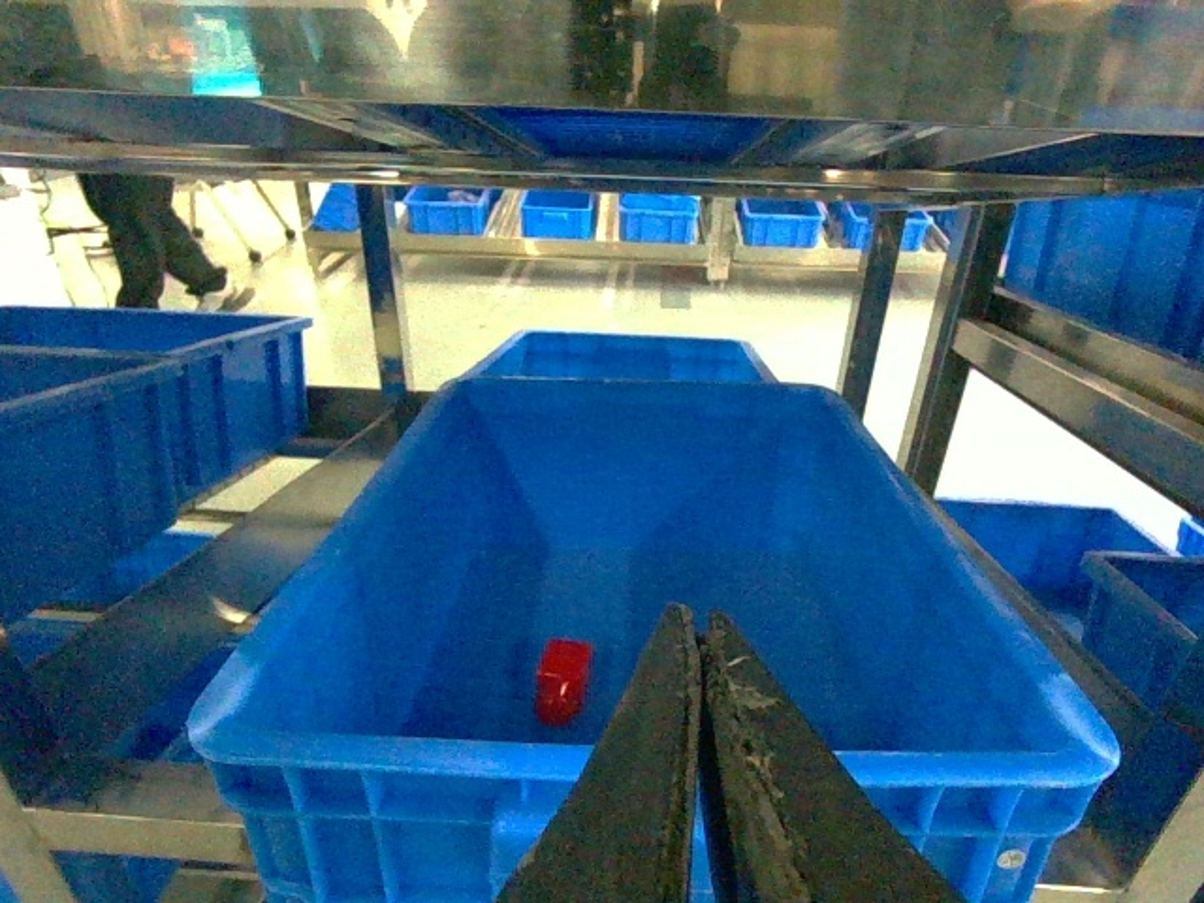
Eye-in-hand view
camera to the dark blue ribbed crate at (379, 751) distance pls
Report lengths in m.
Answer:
Close to 0.250 meters.
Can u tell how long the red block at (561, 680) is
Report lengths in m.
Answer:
It's about 0.057 meters long.
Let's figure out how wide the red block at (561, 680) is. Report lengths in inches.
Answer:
I'd say 1.3 inches.
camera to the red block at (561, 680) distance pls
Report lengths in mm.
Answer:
About 475 millimeters from the camera.
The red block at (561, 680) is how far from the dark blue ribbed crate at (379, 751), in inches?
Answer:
Close to 9.2 inches.
